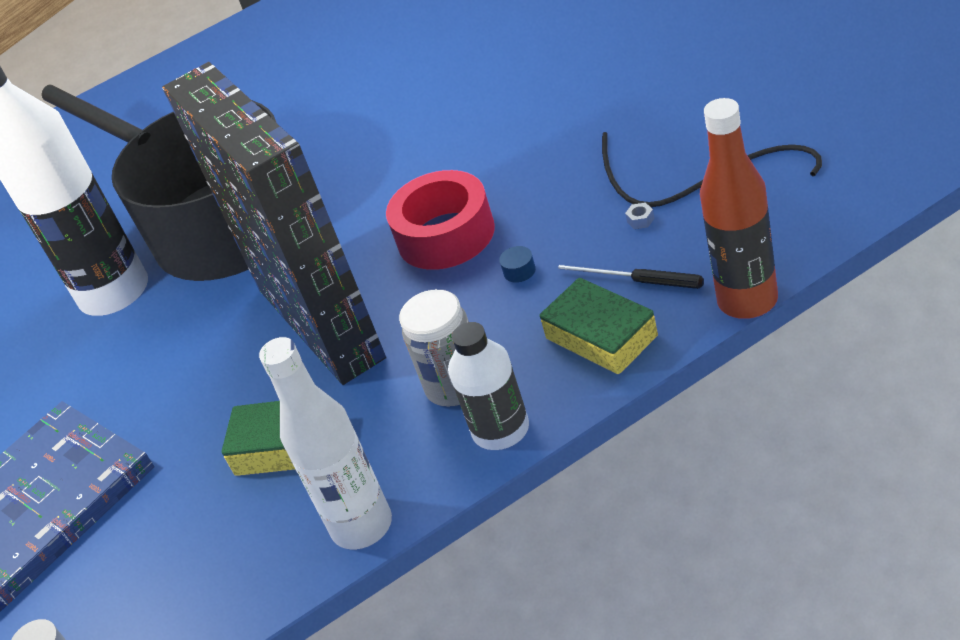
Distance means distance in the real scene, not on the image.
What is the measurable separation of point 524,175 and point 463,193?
9.2 centimetres

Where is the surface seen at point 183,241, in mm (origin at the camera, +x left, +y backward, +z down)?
(333, -1515, -88)

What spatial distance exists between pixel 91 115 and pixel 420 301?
0.592 meters

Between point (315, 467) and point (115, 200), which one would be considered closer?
point (315, 467)

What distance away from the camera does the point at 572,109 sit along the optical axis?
1.628 meters

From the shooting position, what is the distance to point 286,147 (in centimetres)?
120.2

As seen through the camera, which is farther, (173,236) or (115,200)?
(115,200)

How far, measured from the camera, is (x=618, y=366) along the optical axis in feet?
4.236

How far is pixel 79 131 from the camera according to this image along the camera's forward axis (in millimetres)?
1865

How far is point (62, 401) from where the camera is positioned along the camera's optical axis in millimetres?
1431

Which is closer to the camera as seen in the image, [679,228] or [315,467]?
[315,467]

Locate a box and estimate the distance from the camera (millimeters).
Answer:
(276,219), 1231 millimeters

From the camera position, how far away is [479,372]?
3.951 ft

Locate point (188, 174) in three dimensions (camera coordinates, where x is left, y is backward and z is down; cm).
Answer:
(36.1, -166.8, -18.0)

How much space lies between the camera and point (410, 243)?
57.43 inches

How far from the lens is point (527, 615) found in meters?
2.245

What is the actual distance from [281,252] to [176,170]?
1.492ft

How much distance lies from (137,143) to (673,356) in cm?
71.0

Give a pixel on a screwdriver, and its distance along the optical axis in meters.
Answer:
[650, 276], 1.368 meters
